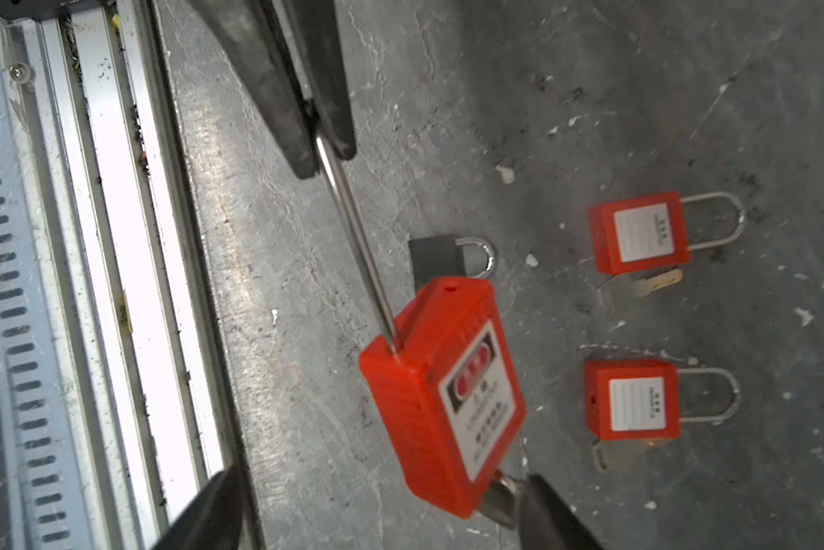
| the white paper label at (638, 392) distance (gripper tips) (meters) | 0.227 |
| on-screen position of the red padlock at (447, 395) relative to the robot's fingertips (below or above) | above |
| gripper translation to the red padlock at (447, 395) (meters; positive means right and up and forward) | (0.018, 0.000, 0.025) |
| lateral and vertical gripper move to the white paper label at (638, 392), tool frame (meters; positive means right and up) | (0.150, -0.107) |
